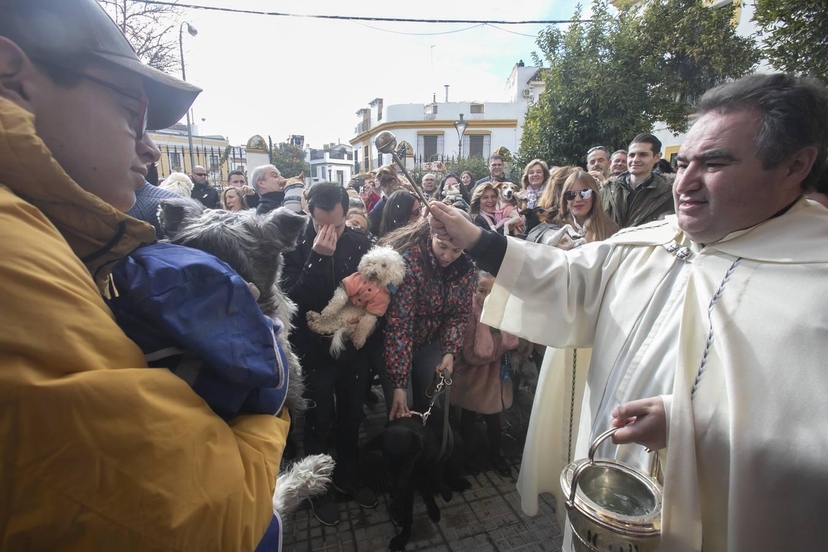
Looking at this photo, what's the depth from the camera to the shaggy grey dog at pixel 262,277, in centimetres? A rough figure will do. Estimated at 115 cm.
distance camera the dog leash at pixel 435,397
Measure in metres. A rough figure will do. Somewhere near 1.77 m.
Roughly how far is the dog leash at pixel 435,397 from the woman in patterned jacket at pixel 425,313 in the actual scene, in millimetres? Around 332 mm, point to point.
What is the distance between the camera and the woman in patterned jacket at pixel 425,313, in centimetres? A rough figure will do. It's roughly 191 cm from the lens.
